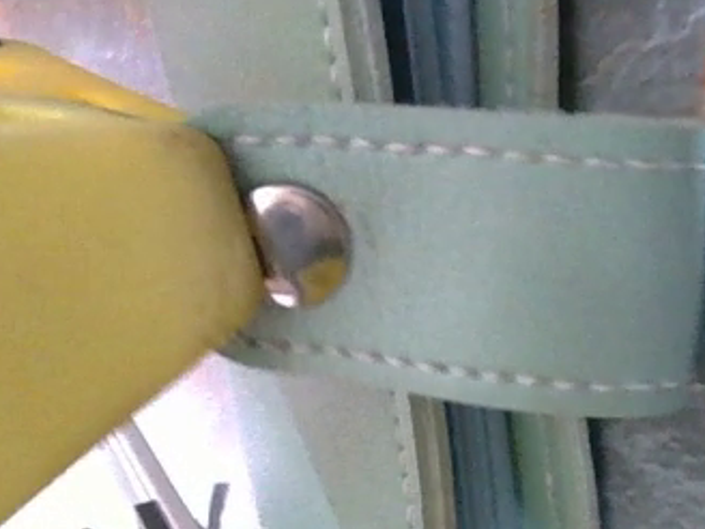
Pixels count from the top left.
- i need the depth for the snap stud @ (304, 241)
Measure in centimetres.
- About 6.3 cm.
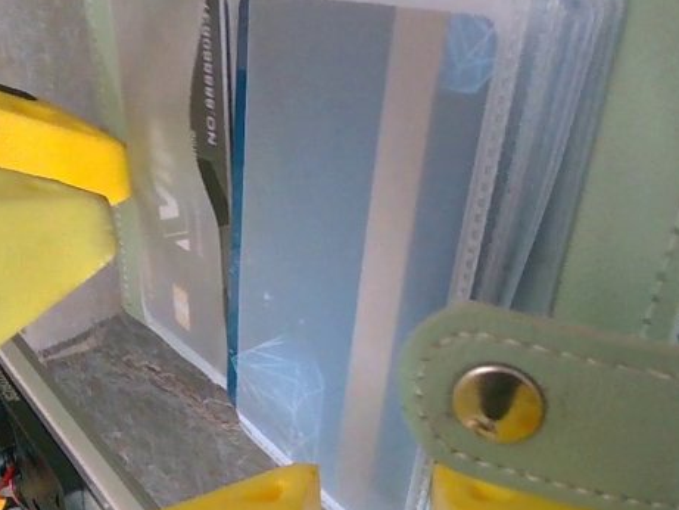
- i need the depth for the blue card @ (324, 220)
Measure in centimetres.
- About 9.7 cm.
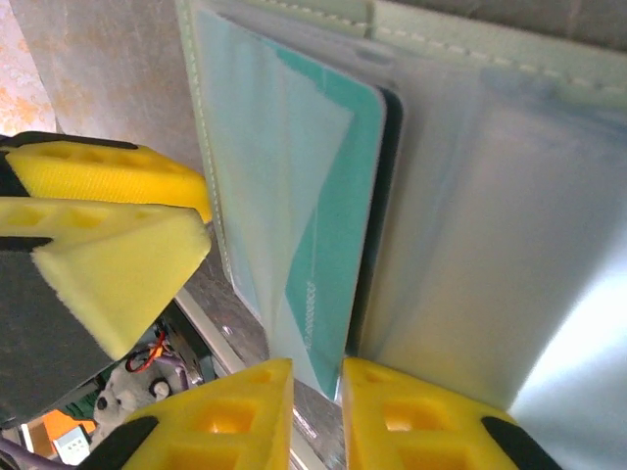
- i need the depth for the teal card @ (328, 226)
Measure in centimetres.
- About 7.5 cm.
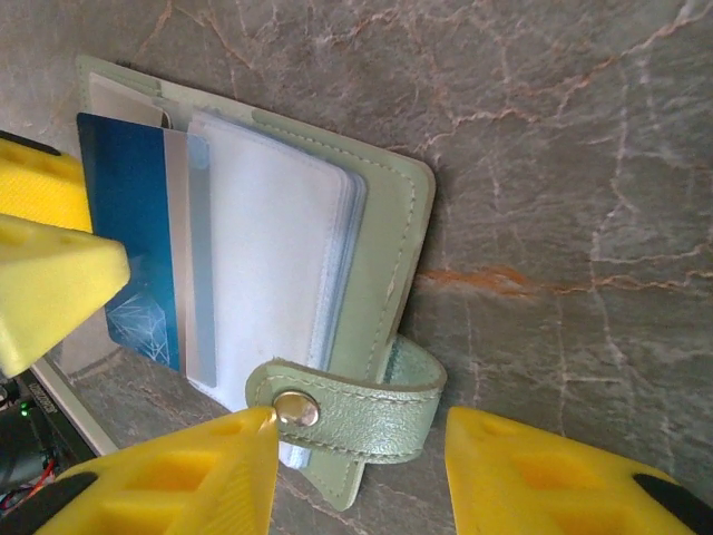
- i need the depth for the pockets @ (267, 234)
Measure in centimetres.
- About 11.1 cm.
